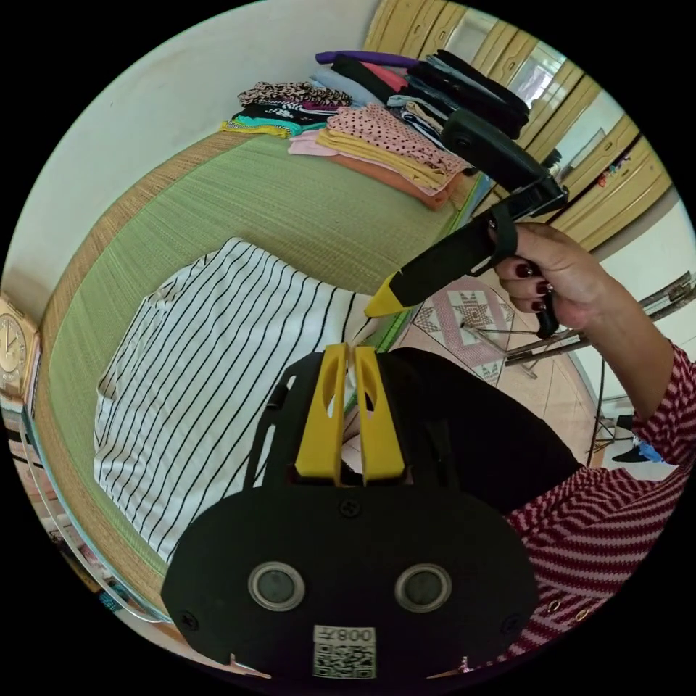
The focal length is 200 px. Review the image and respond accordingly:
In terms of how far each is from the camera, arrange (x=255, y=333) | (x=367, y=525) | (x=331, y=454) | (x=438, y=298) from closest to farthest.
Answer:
(x=367, y=525), (x=331, y=454), (x=255, y=333), (x=438, y=298)

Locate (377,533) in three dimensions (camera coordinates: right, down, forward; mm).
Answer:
(7, 47, 41)

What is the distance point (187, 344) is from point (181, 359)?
2.1 cm

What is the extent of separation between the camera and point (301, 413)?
0.079m

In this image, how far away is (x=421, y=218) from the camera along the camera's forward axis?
0.366m

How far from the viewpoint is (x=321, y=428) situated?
2.93 inches

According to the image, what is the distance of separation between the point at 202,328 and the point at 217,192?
0.341 m

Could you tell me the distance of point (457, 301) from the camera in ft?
4.244

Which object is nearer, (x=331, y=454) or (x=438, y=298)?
(x=331, y=454)

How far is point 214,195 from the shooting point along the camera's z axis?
29.6 centimetres

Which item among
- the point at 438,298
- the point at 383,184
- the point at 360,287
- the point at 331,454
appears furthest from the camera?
the point at 438,298

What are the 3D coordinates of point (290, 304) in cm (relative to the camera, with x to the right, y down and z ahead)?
(-7.7, -6.3, 24.9)

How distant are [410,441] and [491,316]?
1702mm

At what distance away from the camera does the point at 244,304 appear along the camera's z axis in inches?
9.58

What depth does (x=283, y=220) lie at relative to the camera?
0.304 meters

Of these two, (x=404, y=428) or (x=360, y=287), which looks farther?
(x=360, y=287)

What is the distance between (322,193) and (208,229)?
23.3cm

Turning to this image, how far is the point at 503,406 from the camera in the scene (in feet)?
0.728

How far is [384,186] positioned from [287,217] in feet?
0.825

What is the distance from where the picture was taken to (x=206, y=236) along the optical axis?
270mm

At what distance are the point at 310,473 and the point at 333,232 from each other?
0.355 metres

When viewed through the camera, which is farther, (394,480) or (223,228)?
(223,228)

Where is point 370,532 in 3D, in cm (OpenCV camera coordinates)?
(0.5, 4.7, 4.1)
